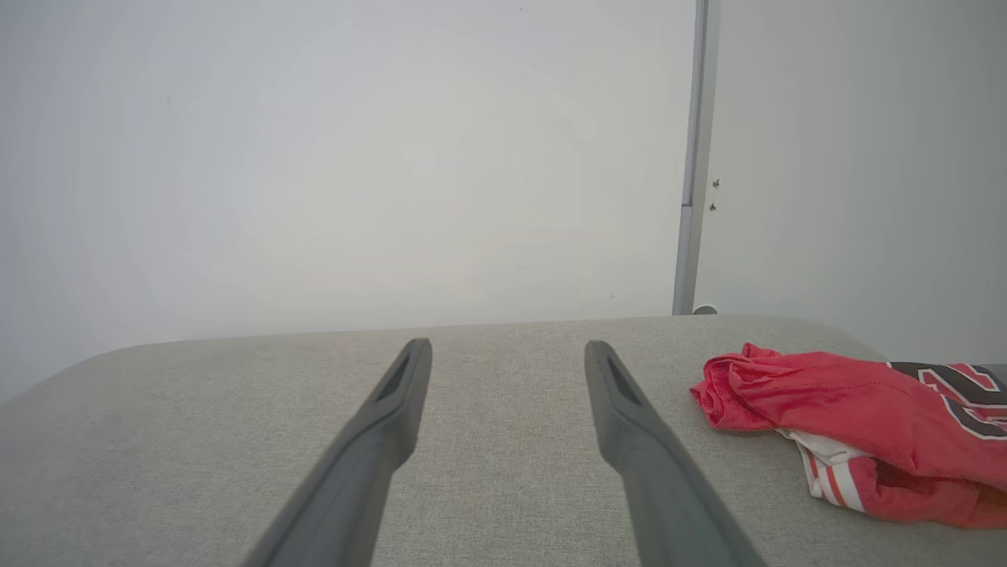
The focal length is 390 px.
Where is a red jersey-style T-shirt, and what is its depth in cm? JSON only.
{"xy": [850, 409], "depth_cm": 23.9}
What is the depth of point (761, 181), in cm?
60.4
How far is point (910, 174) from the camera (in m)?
0.578
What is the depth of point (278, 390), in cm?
39.3
